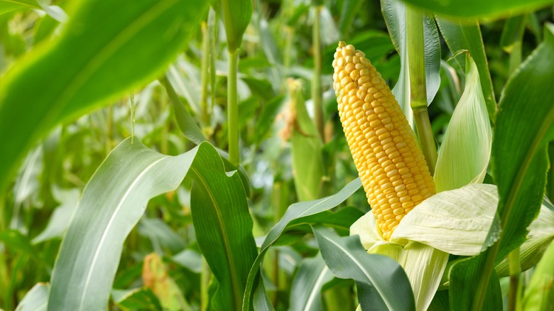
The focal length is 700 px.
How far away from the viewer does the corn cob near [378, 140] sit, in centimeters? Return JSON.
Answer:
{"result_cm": 63.2}
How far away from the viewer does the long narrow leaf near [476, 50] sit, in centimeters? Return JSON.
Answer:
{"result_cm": 67.0}
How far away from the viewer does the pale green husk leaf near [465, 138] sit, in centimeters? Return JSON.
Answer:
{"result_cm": 65.6}
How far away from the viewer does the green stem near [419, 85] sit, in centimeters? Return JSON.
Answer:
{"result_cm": 64.1}
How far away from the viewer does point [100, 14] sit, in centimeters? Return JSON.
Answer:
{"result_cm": 41.8}
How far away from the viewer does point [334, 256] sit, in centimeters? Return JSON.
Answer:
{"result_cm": 65.6}
